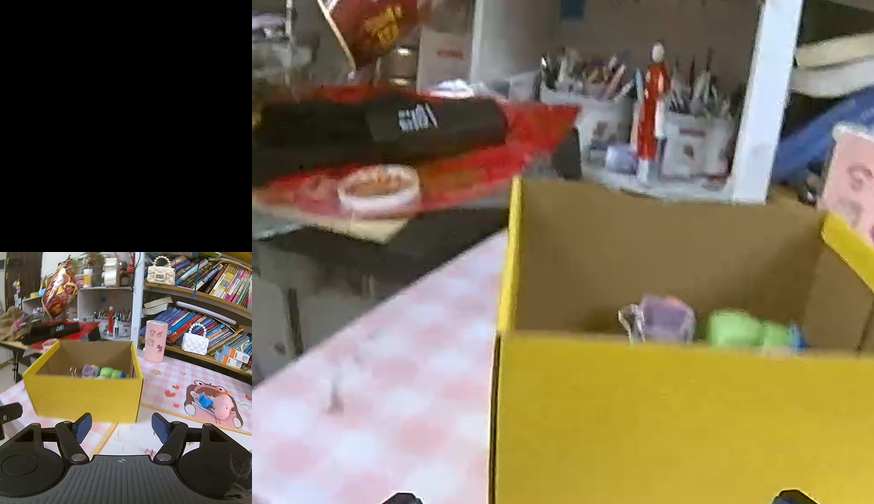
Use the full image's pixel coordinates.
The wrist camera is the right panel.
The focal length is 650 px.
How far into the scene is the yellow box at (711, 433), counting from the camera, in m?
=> approx. 0.270 metres
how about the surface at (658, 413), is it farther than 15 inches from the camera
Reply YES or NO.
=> NO
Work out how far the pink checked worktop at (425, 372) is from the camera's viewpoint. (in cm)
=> approx. 42.1 centimetres
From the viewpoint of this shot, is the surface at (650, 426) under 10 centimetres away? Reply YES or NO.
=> NO
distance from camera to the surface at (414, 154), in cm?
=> approx. 70.8 centimetres
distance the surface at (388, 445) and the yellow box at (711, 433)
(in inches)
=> approx. 7.3 inches
